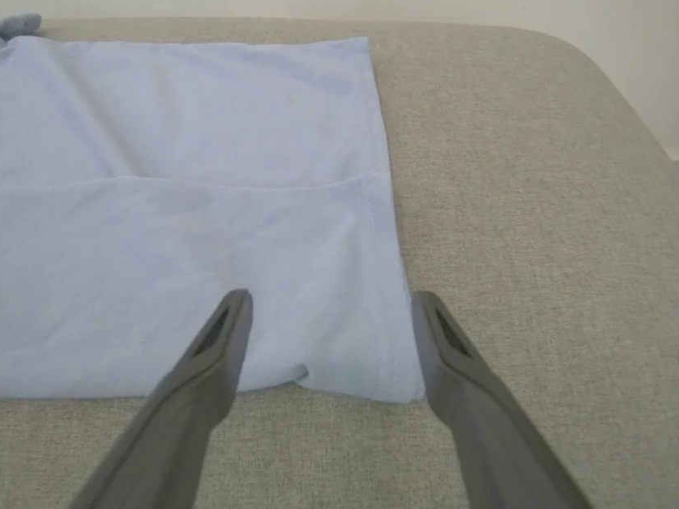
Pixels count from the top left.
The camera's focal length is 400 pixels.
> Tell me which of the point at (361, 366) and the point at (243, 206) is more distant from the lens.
point at (243, 206)
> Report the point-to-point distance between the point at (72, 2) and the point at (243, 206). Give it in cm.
47.5
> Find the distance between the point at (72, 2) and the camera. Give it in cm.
48.1
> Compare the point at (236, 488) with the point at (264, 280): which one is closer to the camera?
point at (236, 488)
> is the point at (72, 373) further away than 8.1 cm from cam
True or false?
True.
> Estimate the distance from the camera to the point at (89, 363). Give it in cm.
18.2
